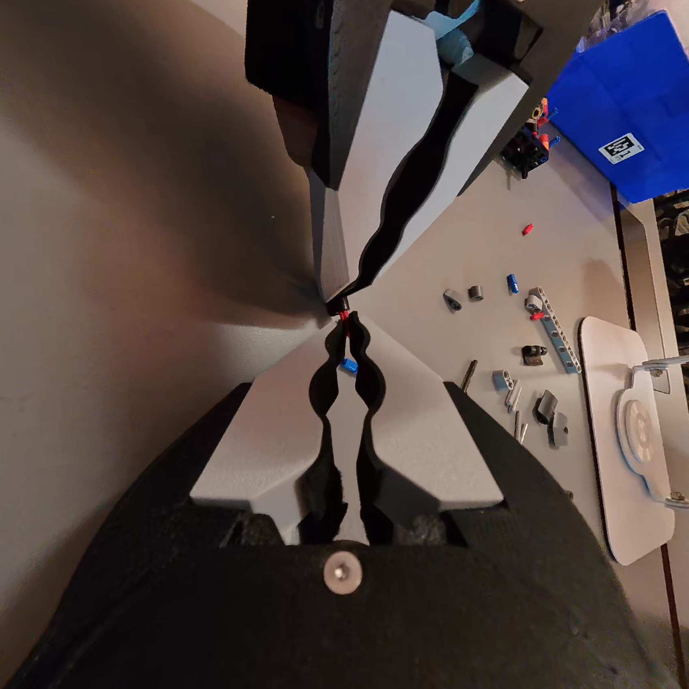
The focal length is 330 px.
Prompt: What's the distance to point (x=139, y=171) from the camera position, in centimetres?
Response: 13.2cm

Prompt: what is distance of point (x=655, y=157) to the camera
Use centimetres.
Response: 38.7cm

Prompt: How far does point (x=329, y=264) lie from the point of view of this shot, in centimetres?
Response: 13.0cm

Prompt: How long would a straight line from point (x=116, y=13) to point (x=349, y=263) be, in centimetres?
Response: 14.3cm

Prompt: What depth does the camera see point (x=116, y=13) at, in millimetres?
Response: 137mm

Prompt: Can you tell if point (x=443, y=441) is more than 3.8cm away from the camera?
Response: Yes

